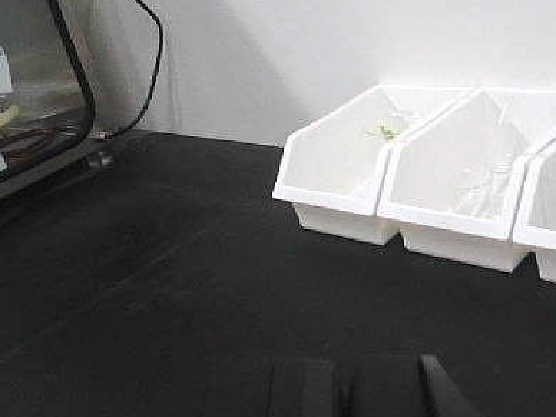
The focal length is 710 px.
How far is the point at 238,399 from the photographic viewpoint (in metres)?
0.611

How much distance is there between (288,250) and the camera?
2.786 ft

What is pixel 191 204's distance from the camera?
1.046m

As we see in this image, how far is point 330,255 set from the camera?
0.810 meters

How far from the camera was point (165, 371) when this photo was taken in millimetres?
691

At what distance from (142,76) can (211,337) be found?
2.460ft

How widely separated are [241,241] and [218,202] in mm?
143

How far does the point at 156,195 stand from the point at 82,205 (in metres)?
0.127

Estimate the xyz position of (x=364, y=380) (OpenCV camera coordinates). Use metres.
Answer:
(0.013, 0.026, 0.107)

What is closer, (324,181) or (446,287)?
(446,287)

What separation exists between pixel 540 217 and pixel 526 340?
0.120 meters

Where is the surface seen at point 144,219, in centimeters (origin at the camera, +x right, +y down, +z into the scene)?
(-19.1, 1.7, 103.4)

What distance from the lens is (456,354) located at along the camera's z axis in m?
0.602

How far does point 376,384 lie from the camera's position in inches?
4.22

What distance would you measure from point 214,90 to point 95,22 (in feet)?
1.016

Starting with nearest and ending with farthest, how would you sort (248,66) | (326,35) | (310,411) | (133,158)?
(310,411), (326,35), (248,66), (133,158)

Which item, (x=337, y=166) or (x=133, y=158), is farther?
(x=133, y=158)

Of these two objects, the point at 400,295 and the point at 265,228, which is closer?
the point at 400,295

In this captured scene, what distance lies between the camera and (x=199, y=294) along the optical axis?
80.5cm

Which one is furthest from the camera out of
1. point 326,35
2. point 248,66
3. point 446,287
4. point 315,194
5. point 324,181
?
point 248,66

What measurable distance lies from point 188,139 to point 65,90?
222 mm

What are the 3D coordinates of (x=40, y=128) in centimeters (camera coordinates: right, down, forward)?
(-39.3, -13.4, 123.0)

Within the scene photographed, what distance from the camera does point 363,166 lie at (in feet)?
3.058
